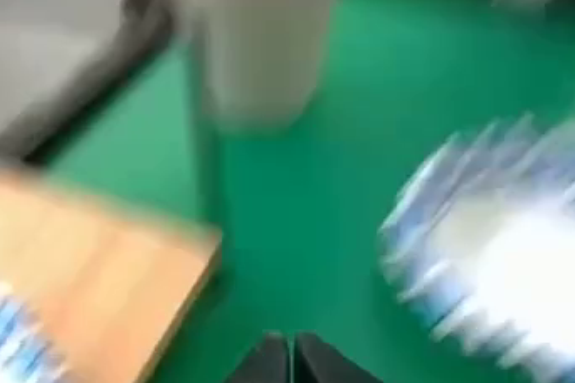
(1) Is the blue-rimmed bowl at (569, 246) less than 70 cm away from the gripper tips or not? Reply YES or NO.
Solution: YES
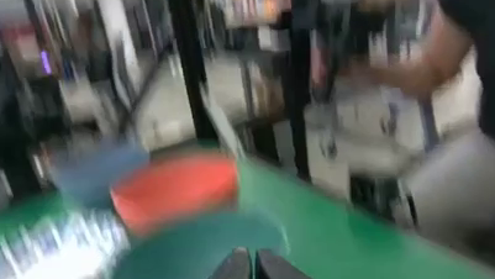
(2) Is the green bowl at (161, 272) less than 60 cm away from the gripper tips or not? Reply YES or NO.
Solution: YES
